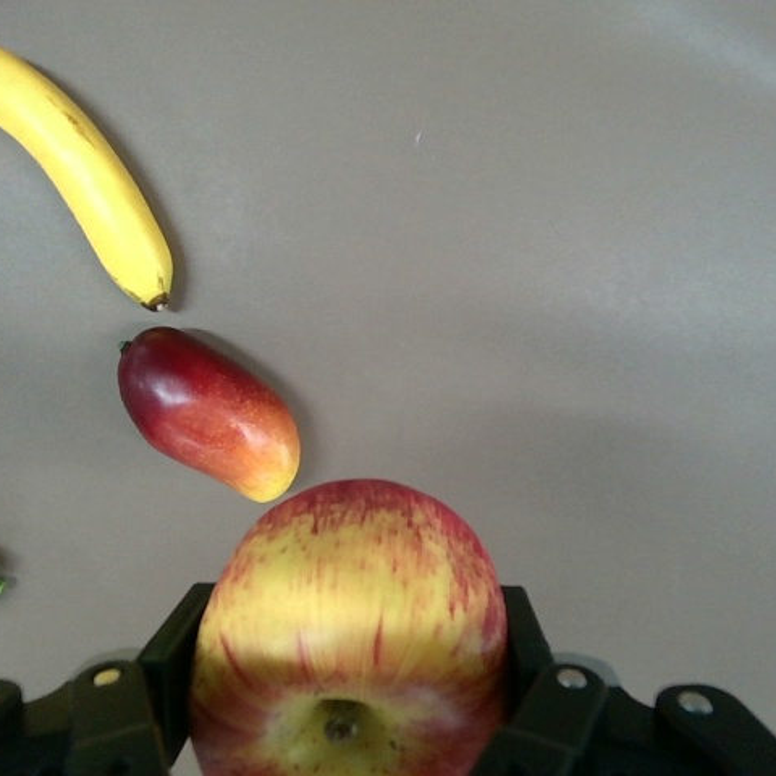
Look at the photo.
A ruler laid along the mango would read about 11.6 centimetres.
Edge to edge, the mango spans 6.4 centimetres.
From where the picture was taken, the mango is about 34.2 centimetres away.
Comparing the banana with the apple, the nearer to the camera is the apple.
